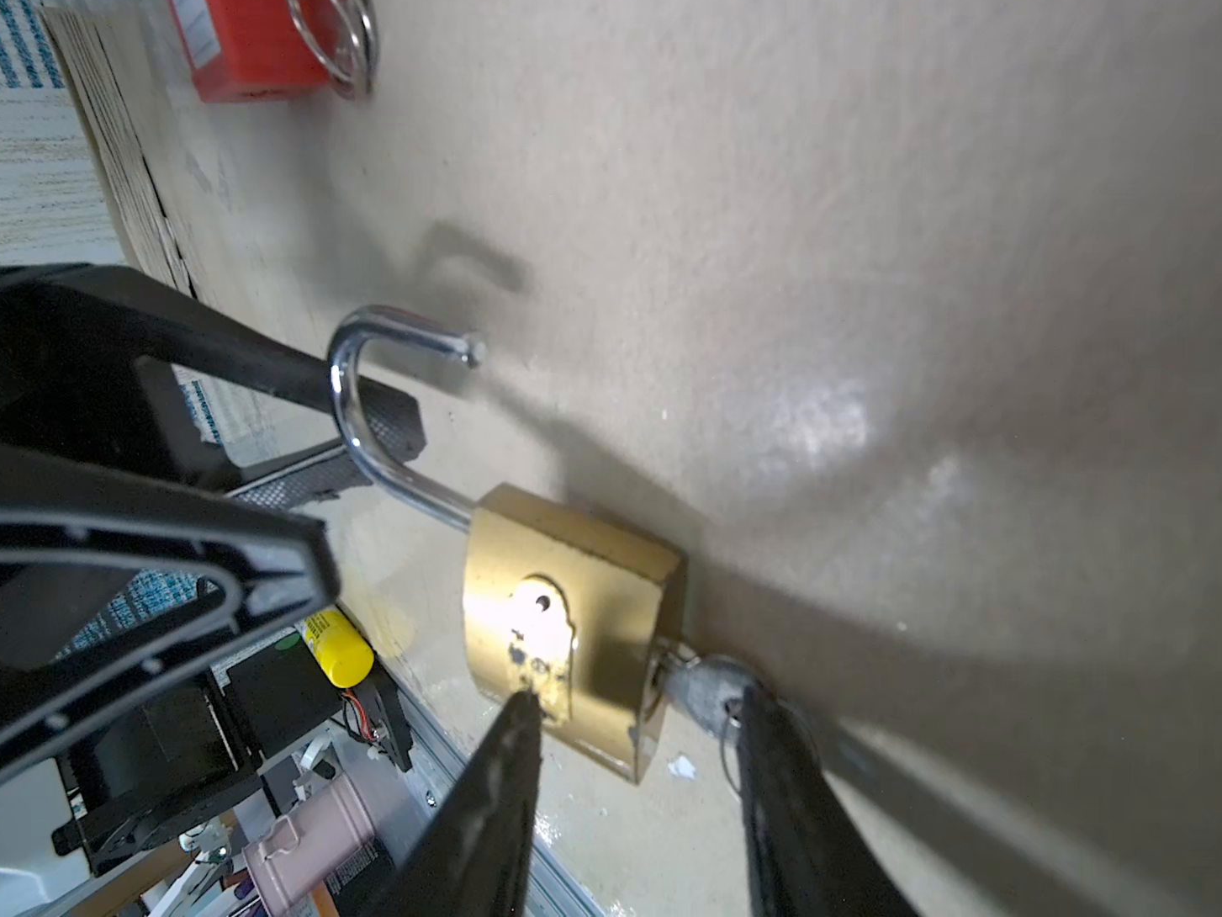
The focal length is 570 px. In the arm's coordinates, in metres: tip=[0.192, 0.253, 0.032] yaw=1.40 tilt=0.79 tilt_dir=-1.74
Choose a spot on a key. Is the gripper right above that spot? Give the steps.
Key: pixel (695, 681)
Spot straight below the gripper: (655, 709)
Gap right in the picture ≈ 0.004 m
Gap up in the picture ≈ 0.003 m
Picture right, in the arm's axes = (cos(yaw), sin(yaw)) = (cos(1.40), sin(1.40)) = (0.170, 0.985)
Picture up, in the arm's axes = (-sin(yaw), cos(yaw)) = (-0.985, 0.170)
Move = gap right × picture right + gap up × picture up = 0.004 × (0.170, 0.985) + 0.003 × (-0.985, 0.170) = (-0.002, 0.004) m
Target = tip + move = (0.192, 0.253) + (-0.002, 0.004) = (0.190, 0.257) m
Length of the move = √((-0.002)² + 0.004²) = 0.004 m
Lined up (within 0.02 m)? 0.004 < 0.02, so yes
